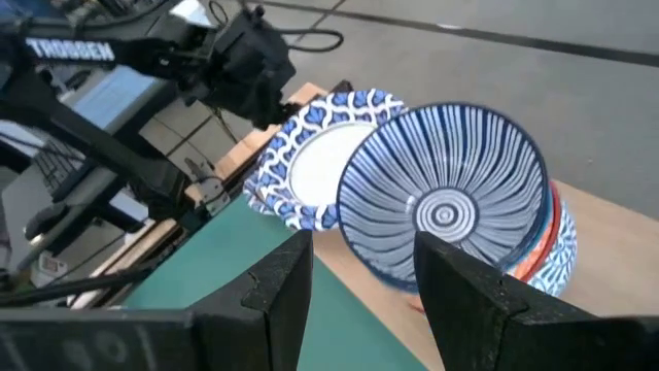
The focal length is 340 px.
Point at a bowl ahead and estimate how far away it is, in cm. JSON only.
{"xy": [445, 175], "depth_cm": 23.0}
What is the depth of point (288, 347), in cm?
7.7
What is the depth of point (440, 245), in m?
0.091
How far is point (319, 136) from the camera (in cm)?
40.0
